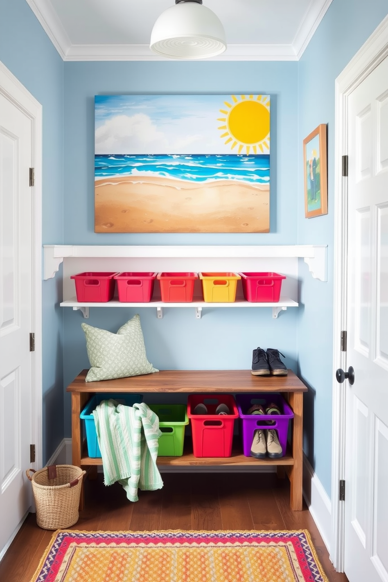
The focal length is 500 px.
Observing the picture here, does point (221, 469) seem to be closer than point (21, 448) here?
No

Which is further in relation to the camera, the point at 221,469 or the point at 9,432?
the point at 221,469

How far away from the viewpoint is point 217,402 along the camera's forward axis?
313 centimetres

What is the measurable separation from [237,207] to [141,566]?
6.60ft

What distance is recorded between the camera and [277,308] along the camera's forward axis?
314 cm

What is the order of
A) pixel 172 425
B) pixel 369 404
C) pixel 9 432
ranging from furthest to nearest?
pixel 172 425, pixel 9 432, pixel 369 404

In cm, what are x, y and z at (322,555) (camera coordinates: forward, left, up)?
(228, -59, -121)

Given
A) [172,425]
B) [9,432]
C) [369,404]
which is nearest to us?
[369,404]

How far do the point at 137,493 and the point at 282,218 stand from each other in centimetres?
185

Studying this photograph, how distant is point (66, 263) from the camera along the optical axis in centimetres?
315

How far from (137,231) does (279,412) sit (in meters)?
1.37

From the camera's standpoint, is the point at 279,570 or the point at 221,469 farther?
the point at 221,469

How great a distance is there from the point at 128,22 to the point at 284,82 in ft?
3.30

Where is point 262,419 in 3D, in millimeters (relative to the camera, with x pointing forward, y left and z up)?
(2766, -379, -714)

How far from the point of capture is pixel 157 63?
10.0 ft

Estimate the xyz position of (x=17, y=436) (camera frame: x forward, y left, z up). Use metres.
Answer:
(2.44, 0.87, -0.71)

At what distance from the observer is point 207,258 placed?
3.14 metres

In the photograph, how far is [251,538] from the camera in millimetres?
2379

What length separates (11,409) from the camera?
236 centimetres

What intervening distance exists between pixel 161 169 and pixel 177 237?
428 millimetres

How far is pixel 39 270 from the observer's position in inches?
104

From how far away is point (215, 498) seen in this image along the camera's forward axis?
9.20ft

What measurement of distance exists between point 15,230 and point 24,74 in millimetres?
742
